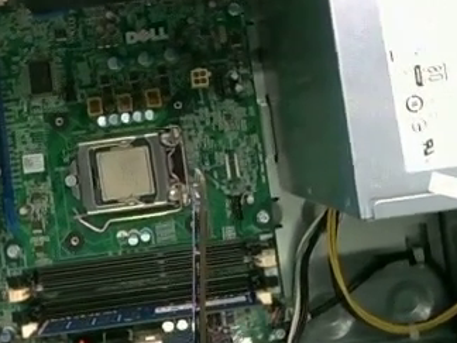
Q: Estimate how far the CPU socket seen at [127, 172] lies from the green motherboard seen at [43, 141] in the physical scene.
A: 0.057m.
